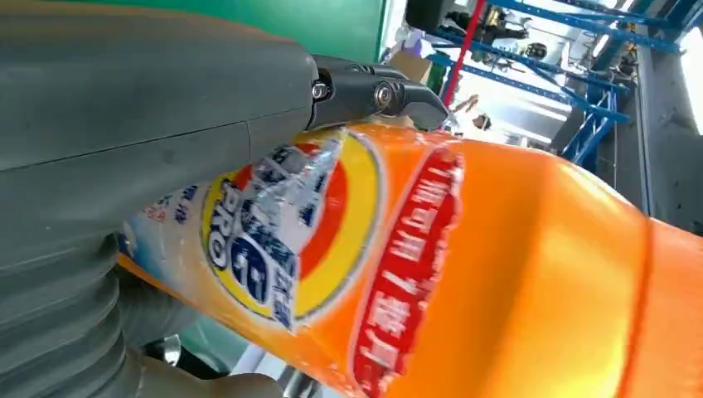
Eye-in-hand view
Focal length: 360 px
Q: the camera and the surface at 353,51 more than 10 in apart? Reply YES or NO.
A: YES
